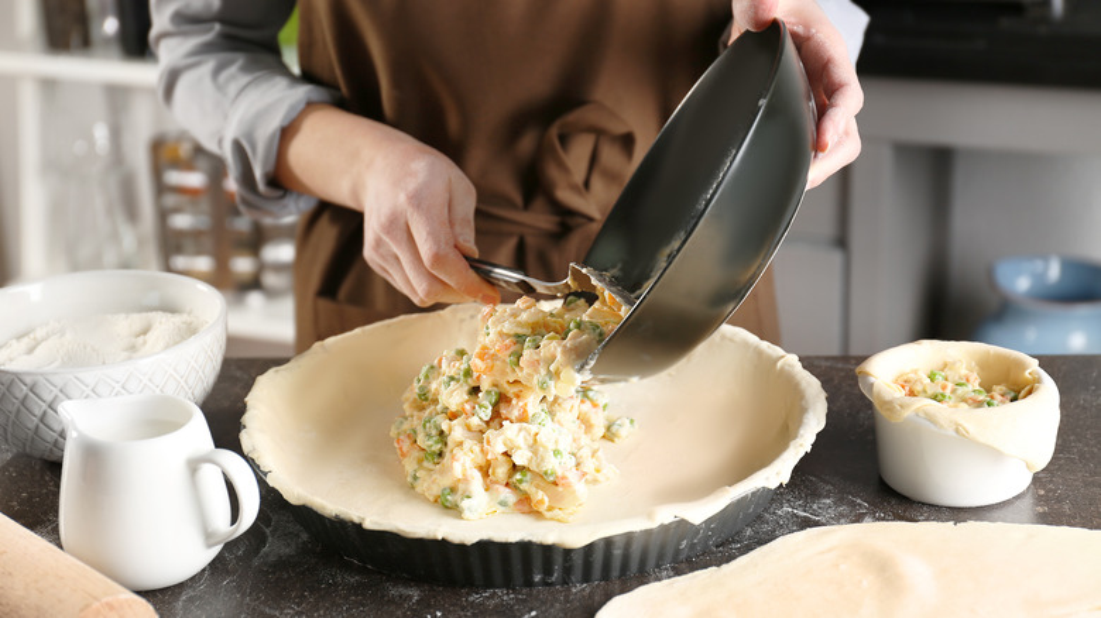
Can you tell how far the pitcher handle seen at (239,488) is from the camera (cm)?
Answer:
80.9
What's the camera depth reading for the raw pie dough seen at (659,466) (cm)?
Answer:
92.5
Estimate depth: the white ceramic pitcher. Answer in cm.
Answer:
80.0
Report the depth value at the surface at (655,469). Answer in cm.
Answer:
92.2
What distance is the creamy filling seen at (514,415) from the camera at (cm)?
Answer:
88.7
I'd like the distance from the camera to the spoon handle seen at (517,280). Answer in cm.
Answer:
90.0
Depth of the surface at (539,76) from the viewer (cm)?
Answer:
107.7
